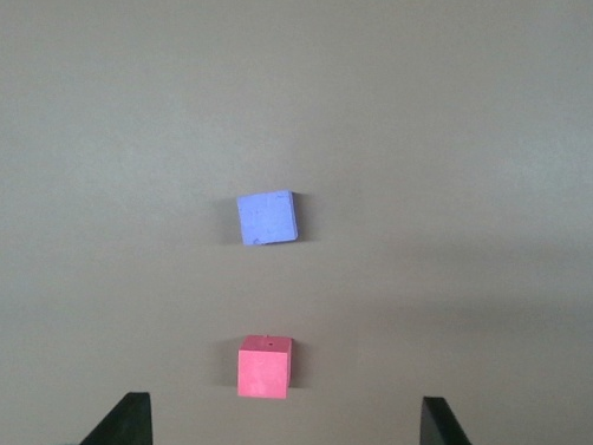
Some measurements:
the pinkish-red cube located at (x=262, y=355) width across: 63 mm.
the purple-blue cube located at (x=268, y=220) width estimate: 64 mm.
